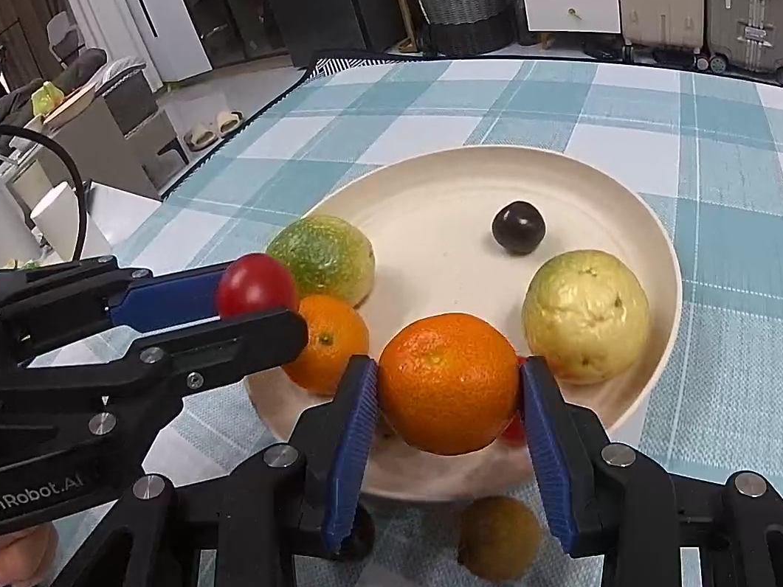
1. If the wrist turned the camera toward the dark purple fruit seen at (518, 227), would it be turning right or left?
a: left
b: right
b
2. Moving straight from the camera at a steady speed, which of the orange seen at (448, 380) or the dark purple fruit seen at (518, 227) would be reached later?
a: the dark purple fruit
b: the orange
a
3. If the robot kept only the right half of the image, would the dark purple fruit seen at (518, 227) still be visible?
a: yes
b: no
a
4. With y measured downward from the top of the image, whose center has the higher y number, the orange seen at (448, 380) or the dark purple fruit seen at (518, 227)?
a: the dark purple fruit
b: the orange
b
